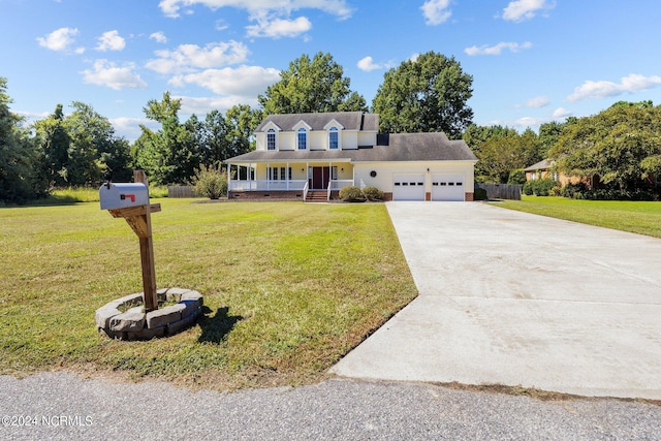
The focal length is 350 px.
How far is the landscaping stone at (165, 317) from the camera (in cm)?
328.0
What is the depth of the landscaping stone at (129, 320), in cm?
317.0
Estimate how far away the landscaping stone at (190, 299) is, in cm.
374.2
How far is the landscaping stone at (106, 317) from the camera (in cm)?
327.4
